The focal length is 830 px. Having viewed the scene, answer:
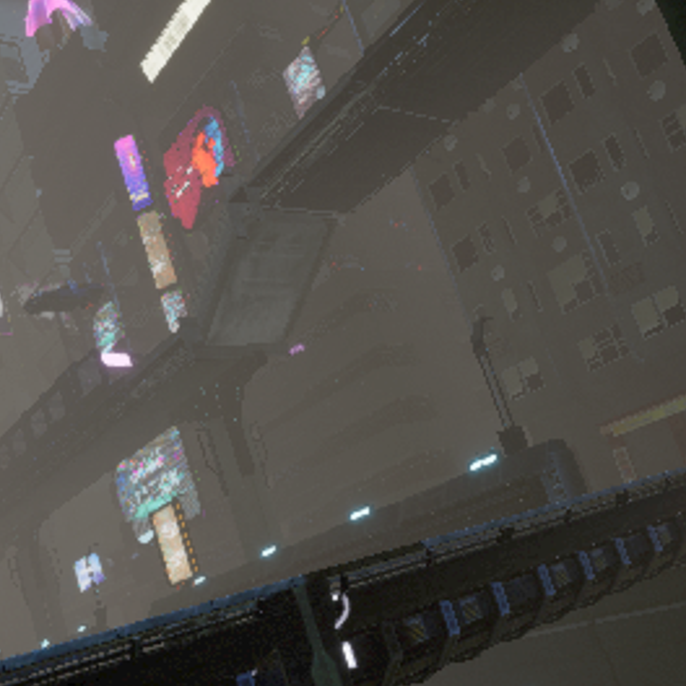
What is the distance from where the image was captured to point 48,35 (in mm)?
67538

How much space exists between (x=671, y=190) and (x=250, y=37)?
1012 inches

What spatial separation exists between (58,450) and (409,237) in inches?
937

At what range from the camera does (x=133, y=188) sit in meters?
57.9

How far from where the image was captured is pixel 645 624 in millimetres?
20887

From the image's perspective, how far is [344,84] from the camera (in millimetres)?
28149

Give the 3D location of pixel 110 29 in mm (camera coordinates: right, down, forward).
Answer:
(-16246, -21162, 59201)

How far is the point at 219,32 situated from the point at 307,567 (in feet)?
112

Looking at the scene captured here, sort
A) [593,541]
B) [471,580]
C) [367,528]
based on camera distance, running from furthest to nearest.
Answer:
[367,528] > [593,541] > [471,580]

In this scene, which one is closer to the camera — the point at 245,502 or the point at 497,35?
the point at 497,35

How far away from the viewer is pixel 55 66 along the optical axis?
6369 cm

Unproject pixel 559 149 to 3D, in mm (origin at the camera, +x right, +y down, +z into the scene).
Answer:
(8047, -7074, 33712)

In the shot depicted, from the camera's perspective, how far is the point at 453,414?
145 feet

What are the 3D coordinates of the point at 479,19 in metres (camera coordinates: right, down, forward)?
(3.81, -9.17, 26.07)

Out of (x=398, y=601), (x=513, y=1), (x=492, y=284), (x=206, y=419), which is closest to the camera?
(x=398, y=601)

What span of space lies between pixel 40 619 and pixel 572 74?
46.0 meters

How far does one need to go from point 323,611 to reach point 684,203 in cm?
2566

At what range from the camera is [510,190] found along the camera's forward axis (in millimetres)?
36987

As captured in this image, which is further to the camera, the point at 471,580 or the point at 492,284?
the point at 492,284

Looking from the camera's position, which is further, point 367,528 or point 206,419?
point 206,419

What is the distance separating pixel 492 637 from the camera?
13.4 metres

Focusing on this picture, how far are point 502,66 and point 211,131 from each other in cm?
2268

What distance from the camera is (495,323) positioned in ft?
117
